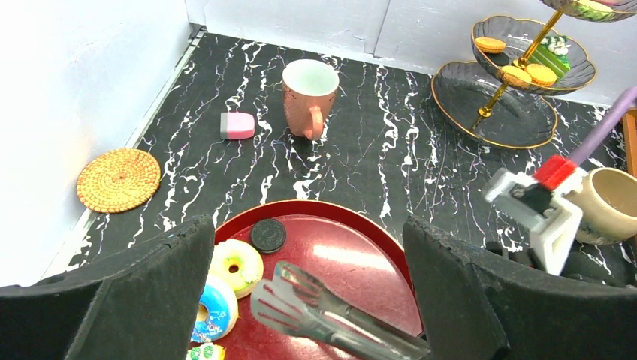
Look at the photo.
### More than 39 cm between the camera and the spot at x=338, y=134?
yes

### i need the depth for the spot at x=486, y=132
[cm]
around 59.9 cm

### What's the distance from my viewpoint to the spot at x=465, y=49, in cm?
around 65.2 cm

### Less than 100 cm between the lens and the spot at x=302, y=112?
yes

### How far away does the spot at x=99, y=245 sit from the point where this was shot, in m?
around 0.396 m

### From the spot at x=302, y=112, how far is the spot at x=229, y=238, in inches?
around 8.1 in

